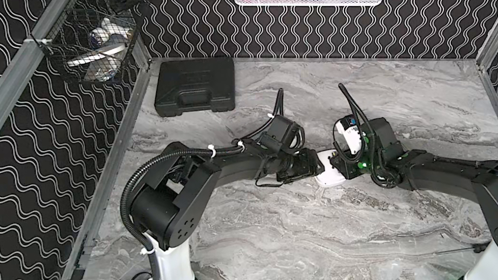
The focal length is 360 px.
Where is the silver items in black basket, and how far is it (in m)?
(106, 42), 0.877 m
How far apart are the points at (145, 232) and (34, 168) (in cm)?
39.7
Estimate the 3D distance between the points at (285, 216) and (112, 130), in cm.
60.2
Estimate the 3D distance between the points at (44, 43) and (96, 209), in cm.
46.2
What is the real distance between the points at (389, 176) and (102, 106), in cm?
81.5
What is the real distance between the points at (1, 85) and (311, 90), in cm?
77.7
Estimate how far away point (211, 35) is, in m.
1.21
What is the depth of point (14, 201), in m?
0.69
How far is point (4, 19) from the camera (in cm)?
66.7
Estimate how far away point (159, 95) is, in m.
1.05
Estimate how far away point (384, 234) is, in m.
0.87
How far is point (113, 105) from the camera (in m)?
1.08
